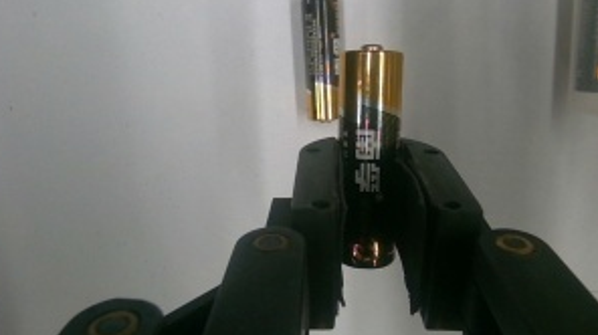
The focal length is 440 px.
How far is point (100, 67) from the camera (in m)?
0.170
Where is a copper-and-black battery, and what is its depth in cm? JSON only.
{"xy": [370, 122], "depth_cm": 8.7}
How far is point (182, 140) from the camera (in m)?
0.180
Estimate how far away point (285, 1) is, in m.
0.172
